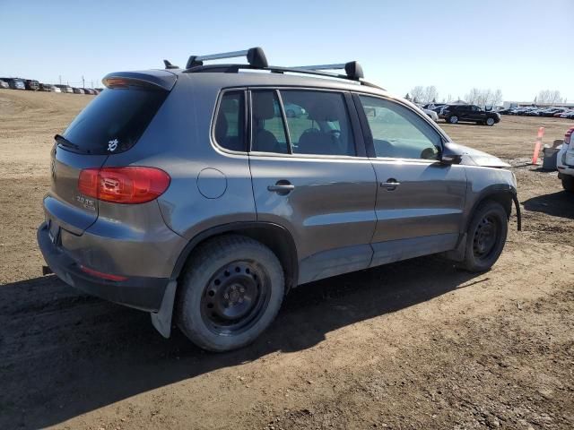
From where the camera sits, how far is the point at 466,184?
4.55 m

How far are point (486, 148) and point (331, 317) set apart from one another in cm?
1730

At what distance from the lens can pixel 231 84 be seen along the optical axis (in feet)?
10.5

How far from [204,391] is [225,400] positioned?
0.16 m

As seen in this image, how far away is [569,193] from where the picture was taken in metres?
9.71

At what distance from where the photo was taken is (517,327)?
3844 mm

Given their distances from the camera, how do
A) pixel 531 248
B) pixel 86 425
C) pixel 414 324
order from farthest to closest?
pixel 531 248
pixel 414 324
pixel 86 425

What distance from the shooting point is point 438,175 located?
4305 millimetres

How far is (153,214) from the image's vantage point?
9.04 ft

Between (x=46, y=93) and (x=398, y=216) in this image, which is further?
(x=46, y=93)

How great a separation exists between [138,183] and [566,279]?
14.9 ft

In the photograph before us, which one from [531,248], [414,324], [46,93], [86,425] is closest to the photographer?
[86,425]

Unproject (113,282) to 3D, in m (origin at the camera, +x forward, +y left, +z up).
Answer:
(2.81, 1.06, -0.42)

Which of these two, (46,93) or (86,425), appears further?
(46,93)

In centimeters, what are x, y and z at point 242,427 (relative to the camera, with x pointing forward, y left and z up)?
(257, 25, -119)

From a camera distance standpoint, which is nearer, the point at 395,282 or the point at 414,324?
the point at 414,324

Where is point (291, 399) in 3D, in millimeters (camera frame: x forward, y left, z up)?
(2814, -25, -1138)

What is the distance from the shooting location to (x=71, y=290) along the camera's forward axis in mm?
4090

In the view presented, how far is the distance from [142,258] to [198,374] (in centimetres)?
89

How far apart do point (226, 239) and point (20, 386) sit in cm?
153

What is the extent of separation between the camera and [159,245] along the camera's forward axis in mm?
2785

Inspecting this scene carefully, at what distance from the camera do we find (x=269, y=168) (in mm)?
3205

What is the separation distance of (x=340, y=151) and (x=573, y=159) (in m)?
7.58
